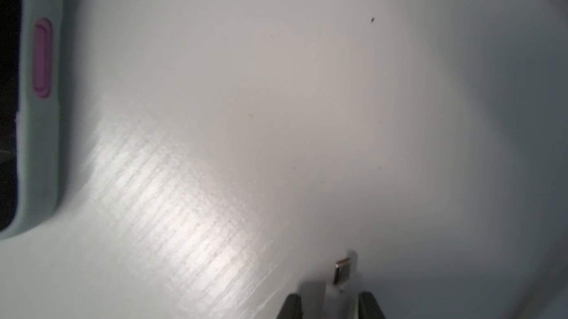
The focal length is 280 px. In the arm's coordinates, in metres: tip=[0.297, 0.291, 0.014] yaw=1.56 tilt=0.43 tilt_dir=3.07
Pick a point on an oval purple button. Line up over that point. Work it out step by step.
Oval purple button: pixel (42, 39)
Where the gripper would land: (322, 296)
Error right in the image ≈ -0.085 m
Error up in the image ≈ 0.079 m
Image right, in the arm's axes = (cos(yaw), sin(yaw)) = (cos(1.56), sin(1.56)) = (0.011, 1.000)
Image up, in the arm's axes = (-sin(yaw), cos(yaw)) = (-1.000, 0.011)
Move = error right × image right + error up × image up = -0.085 × (0.011, 1.000) + 0.079 × (-1.000, 0.011) = (-0.080, -0.084) m
Target = tip + move = (0.297, 0.291) + (-0.080, -0.084) = (0.217, 0.207) m
Length of the move = √((-0.080)² + (-0.084)²) = 0.116 m
Already lined up (within 0.02 m)? 0.116 ≥ 0.02, so no
